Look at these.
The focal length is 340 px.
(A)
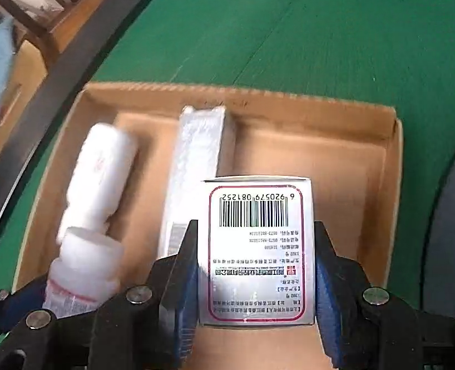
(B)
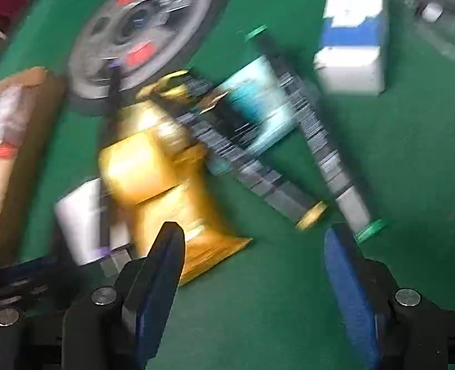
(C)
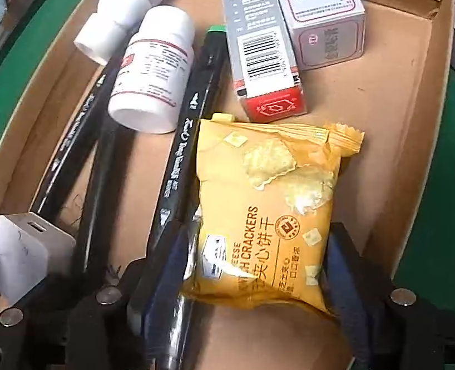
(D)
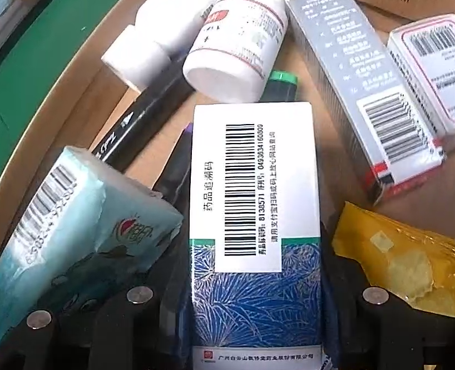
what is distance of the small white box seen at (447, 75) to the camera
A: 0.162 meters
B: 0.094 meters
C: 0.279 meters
B
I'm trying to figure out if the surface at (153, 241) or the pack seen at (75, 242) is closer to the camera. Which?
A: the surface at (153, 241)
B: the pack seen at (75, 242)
B
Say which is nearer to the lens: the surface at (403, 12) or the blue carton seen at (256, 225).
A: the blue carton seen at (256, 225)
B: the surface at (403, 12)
A
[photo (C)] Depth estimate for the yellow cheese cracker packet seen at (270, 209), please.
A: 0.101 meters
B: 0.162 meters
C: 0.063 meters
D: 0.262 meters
A
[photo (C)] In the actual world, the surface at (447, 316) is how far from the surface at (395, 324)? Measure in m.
0.015 meters
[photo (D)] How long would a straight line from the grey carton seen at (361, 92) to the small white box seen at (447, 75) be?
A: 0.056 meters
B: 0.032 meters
B
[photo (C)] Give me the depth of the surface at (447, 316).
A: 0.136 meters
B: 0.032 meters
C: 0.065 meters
C
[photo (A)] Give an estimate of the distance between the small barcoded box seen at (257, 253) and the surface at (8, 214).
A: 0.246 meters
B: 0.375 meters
A
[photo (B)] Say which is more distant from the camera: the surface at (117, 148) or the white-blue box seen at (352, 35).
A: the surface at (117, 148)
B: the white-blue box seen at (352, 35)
A
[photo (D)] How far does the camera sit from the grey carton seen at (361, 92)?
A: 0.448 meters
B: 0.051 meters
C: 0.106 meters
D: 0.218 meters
C
